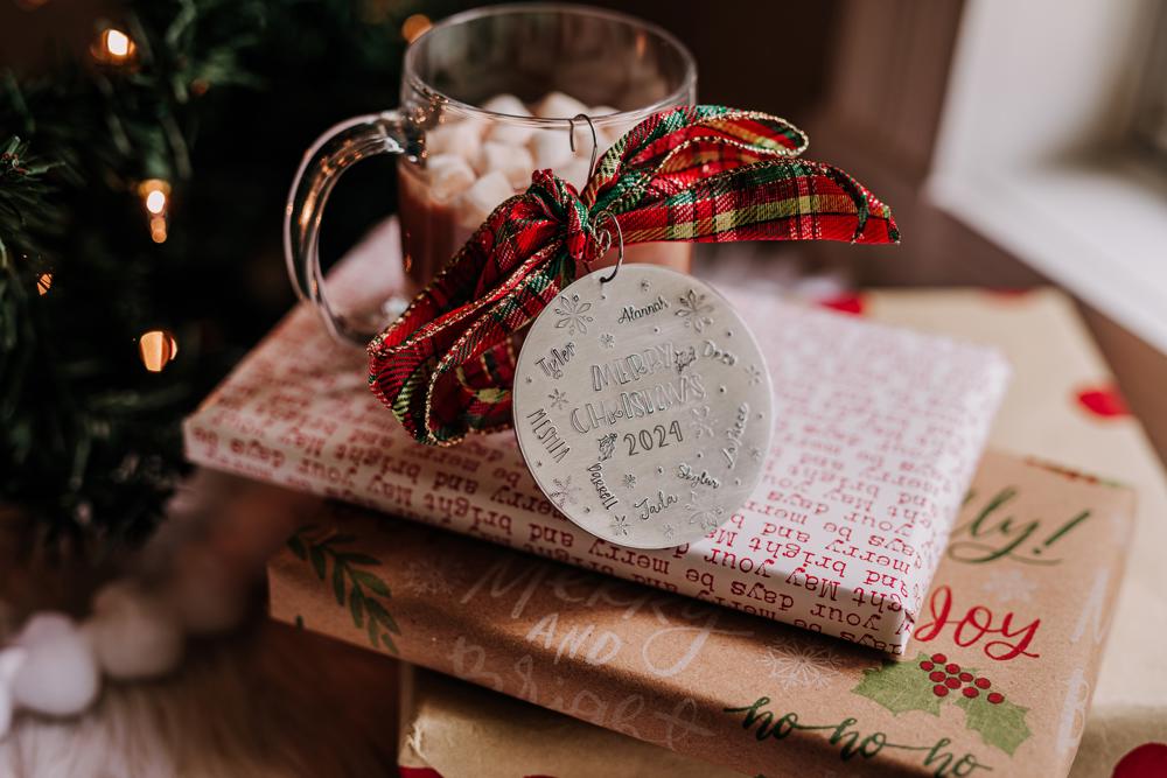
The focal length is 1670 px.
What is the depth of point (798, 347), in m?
0.552
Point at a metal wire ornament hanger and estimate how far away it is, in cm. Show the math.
Position in the image: (603, 214)
Endpoints: (578, 113), (615, 277)
Span in pixels = √((615 - 578)² + (277 - 113)²) = 168 px
Actual span ≈ 4.5 cm
Distance = focal length · actual span / span in pixels = 1670 · 4.5 / 168 = 44.7 cm
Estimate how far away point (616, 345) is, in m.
0.445
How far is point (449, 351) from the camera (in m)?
0.440
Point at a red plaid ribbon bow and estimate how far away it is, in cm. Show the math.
Position in the image: (565, 240)
Endpoints: (369, 376), (803, 142)
Span in pixels = √((803 - 369)² + (376 - 142)²) = 493 px
Actual span ≈ 13.4 cm
Distance = focal length · actual span / span in pixels = 1670 · 13.4 / 493 = 45.4 cm
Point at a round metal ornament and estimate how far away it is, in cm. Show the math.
Position in the image: (643, 406)
Endpoints: (603, 271), (678, 544)
Span in pixels = √((678 - 603)² + (544 - 271)²) = 283 px
Actual span ≈ 7.6 cm
Distance = focal length · actual span / span in pixels = 1670 · 7.6 / 283 = 44.8 cm
